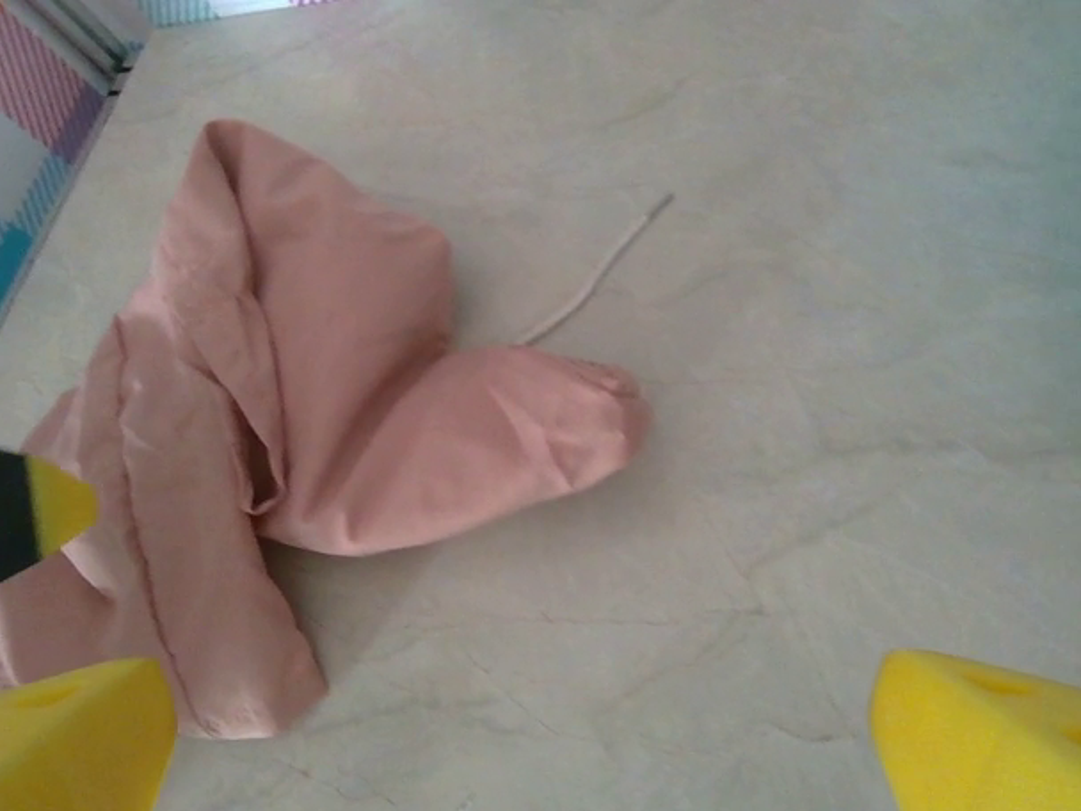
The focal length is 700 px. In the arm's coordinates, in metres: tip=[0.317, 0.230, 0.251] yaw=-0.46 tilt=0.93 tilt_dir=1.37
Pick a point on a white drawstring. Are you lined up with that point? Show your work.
White drawstring: at (596, 274)
Spot straight below the gripper: (697, 728)
Offset right in the picture ≈ -0.028 m
Offset up in the picture ≈ 0.236 m
Picture right, in the arm's axes = (cos(yaw), sin(yaw)) = (cos(-0.46), sin(-0.46)) = (0.896, -0.444)
Picture up, in the arm's axes = (-sin(yaw), cos(yaw)) = (0.444, 0.896)
Move = offset right · picture right + offset up · picture up = -0.028 · (0.896, -0.444) + 0.236 · (0.444, 0.896) = (0.080, 0.224) m
Target = tip + move = (0.317, 0.230) + (0.080, 0.224) = (0.397, 0.454) m
Distance to move = √(0.080² + 0.224²) = 0.238 m
Lined up (within 0.02 m)? 0.238 ≥ 0.02, so no
